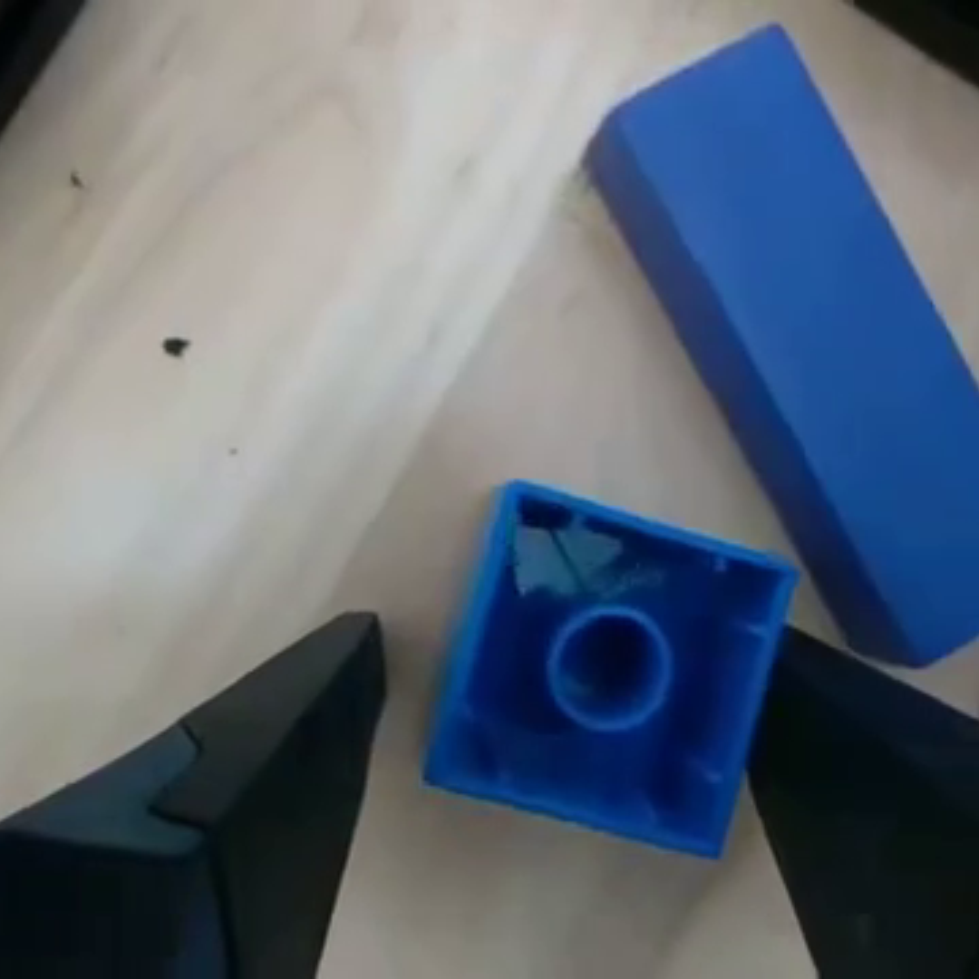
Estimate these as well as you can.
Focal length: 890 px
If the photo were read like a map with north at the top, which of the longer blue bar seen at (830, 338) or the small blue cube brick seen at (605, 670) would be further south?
The small blue cube brick.
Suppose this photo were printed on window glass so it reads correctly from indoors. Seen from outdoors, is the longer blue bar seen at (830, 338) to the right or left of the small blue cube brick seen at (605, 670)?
Left.
